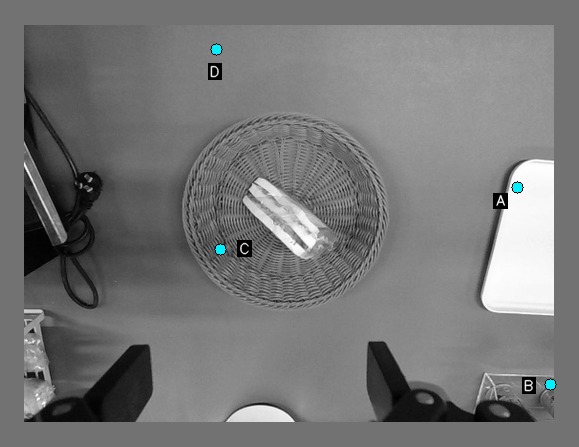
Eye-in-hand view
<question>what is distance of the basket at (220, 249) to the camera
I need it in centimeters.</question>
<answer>57.7</answer>
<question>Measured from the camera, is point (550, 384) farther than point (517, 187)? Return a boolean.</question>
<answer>true</answer>
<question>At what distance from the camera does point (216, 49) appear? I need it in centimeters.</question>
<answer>51.7</answer>
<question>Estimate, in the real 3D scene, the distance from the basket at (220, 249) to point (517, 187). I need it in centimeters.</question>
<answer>47.4</answer>
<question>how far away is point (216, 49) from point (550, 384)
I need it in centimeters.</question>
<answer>82.4</answer>
